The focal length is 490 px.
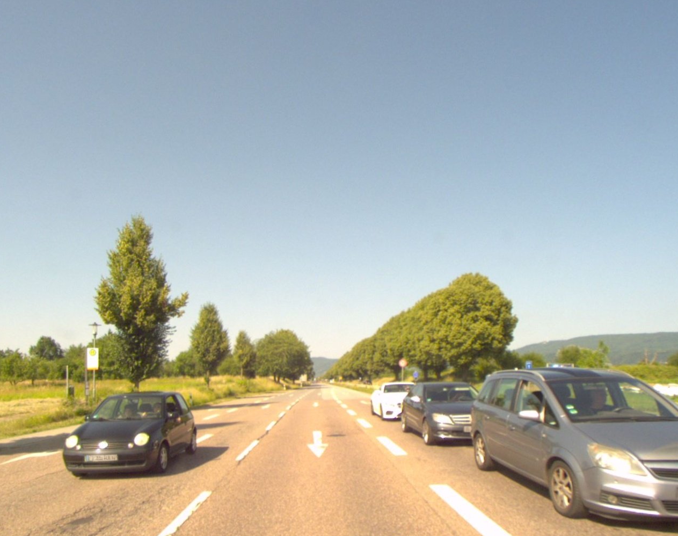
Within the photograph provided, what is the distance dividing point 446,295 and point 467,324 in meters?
5.83

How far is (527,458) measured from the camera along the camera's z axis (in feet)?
18.9

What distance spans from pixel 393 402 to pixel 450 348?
51205mm

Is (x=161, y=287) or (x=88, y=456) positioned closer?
(x=88, y=456)

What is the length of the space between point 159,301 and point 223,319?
21341mm

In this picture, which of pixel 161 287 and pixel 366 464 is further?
pixel 161 287

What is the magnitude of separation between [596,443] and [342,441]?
8.19m

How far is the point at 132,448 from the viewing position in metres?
7.19

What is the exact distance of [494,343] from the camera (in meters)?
66.7

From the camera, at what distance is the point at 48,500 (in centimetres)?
644

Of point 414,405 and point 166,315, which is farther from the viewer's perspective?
point 166,315

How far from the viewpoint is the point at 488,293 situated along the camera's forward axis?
69804 mm

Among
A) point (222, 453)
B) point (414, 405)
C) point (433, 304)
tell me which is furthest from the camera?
point (433, 304)

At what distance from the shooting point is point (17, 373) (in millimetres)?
69766

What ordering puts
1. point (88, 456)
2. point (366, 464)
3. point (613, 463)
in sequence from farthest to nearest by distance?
point (366, 464), point (88, 456), point (613, 463)

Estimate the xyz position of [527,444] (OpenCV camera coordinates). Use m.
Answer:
(2.33, 2.15, 5.80)

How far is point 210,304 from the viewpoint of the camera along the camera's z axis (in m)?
49.7

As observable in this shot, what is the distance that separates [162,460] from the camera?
25.5 ft

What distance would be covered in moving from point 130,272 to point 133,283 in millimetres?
1430

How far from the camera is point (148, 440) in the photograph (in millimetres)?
7579

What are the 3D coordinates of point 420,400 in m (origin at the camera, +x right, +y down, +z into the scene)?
(2.04, 3.24, 11.74)

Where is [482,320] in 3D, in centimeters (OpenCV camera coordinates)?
(1968, 739, 6788)

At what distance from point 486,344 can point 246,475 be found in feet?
209
